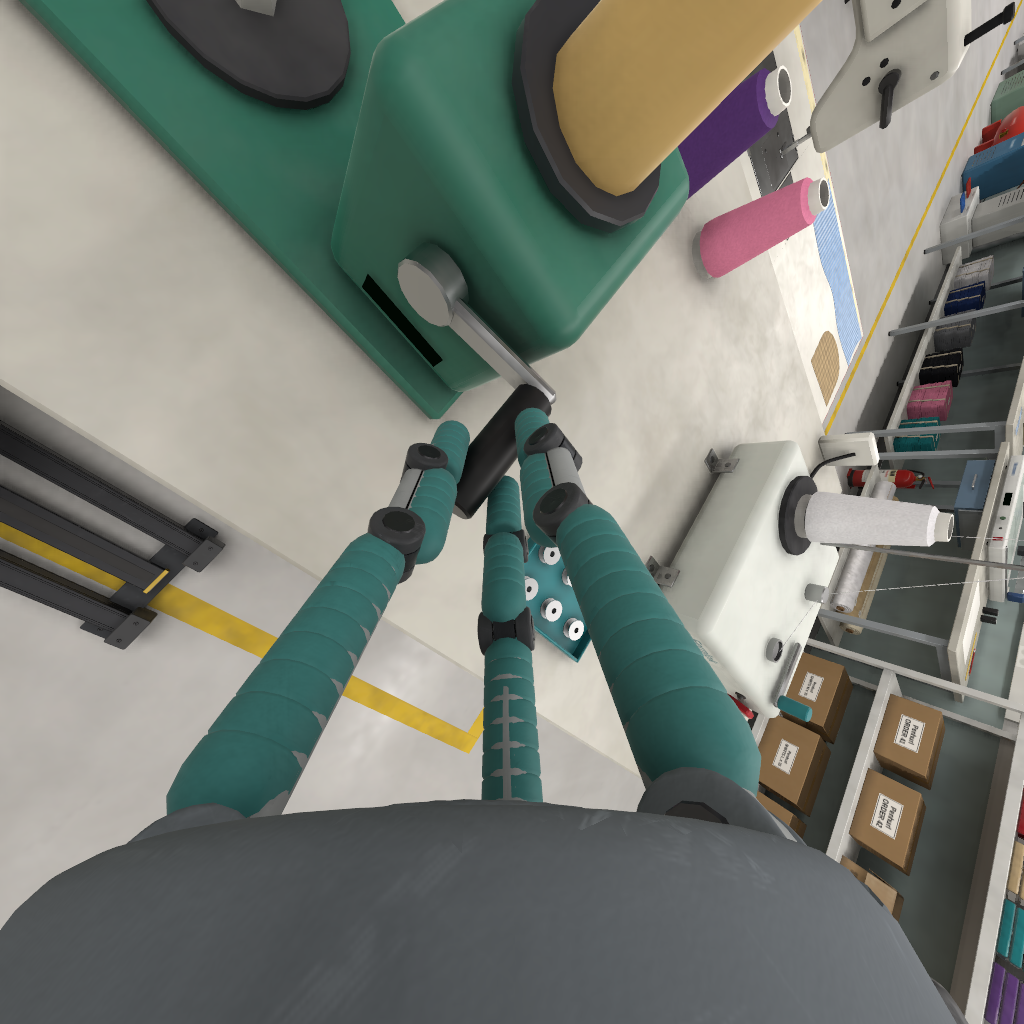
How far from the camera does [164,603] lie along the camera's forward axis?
0.849 metres

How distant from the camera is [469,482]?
160mm

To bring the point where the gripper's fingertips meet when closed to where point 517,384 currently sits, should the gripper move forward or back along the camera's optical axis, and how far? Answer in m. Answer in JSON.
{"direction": "forward", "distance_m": 0.020}

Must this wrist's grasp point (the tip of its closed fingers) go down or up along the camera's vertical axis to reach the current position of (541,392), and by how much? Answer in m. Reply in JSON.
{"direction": "up", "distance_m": 0.036}

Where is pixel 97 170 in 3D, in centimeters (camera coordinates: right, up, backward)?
(-20.6, 17.0, -18.2)

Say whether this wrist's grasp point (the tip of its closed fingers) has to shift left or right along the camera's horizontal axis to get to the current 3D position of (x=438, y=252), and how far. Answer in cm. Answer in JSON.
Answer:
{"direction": "left", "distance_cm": 2.5}

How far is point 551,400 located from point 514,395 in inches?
0.76

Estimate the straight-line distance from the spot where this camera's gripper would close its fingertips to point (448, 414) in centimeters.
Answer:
14.4

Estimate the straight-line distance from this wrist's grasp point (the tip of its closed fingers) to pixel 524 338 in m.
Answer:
0.064

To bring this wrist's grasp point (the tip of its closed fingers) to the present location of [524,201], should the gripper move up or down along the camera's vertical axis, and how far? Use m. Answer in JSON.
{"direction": "up", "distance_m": 0.100}

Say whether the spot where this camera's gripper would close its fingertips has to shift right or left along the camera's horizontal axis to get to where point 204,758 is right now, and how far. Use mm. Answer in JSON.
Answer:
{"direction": "left", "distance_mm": 35}

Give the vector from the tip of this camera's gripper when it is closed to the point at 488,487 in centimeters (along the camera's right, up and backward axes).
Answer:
(-0.3, -1.1, -0.1)

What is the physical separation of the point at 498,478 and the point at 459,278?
91 millimetres

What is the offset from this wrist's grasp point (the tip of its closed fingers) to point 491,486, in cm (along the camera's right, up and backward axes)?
(-0.2, -1.1, -0.3)

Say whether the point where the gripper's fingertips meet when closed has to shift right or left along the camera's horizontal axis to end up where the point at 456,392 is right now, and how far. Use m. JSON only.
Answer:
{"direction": "left", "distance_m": 0.035}

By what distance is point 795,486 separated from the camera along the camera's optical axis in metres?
0.432

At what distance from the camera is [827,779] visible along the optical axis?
2372 millimetres

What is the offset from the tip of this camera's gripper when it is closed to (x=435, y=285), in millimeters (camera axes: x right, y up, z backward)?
(-26, 76, 7)

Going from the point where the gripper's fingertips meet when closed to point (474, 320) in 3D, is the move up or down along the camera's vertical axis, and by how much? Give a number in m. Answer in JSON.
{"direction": "up", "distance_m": 0.066}
